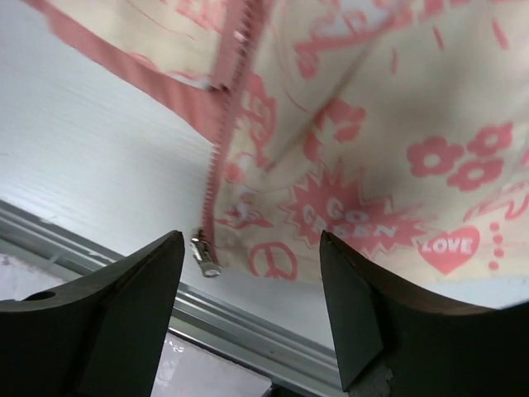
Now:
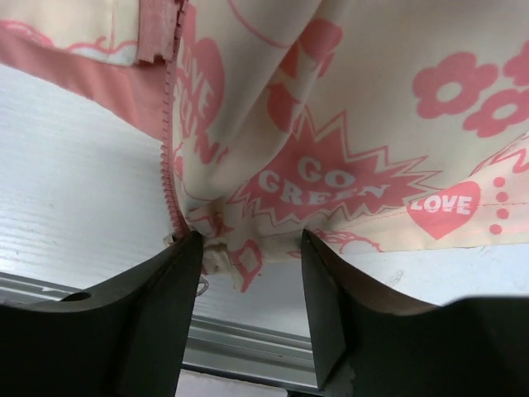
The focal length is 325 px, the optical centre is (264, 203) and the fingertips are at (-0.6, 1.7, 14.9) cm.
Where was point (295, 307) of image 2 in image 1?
[294, 307]
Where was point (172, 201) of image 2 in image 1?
[209, 199]
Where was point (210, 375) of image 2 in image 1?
[209, 351]
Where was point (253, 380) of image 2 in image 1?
[244, 365]
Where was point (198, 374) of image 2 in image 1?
[199, 348]
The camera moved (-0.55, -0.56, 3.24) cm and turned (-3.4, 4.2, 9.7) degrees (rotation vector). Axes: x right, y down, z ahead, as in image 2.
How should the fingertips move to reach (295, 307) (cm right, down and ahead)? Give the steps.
In image 1: (294, 307)
Lens distortion: small
Without the rotation = (294, 307) rotated by (3.4, -4.2, -9.7) degrees = (285, 281)
Disparity in y = 281 - 307 = -26 px
Pixels from centre = 281 - 203 = 78 px
Depth = (focal length * move down - pixels from centre * move ahead) / disparity = (325 * (-0.56) - 78 * 3.24) / (-26) = (-182 - 252.72) / (-26) = -434.72 / (-26) = 16.7 cm
Right of the camera = (x - centre x) * depth / focal length = (295 - 264) * 16.7 / 325 = 1.6 cm
Down from the camera = (y - centre y) * depth / focal length = (307 - 203) * 16.7 / 325 = 5.3 cm
From the fingertips = (right, down, depth) - fingertips = (1.6, 5.3, 16.7) - (-0.6, 1.7, 14.9) = (2.2, 3.6, 1.8) cm
Between the fingers? no
